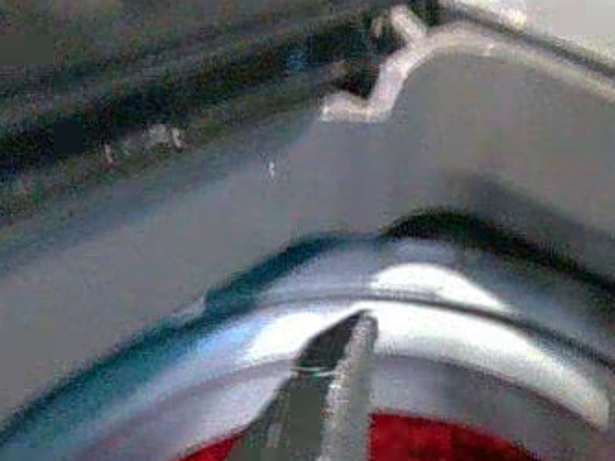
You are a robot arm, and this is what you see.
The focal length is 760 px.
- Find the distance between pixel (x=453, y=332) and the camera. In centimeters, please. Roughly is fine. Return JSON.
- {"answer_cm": 40}
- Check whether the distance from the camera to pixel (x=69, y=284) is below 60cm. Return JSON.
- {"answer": true}
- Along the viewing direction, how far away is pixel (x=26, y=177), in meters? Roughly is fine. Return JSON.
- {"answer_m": 0.27}
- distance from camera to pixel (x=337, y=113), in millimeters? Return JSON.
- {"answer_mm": 316}
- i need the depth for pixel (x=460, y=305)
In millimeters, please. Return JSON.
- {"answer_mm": 395}
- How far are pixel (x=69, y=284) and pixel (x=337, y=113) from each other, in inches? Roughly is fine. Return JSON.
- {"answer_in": 5}
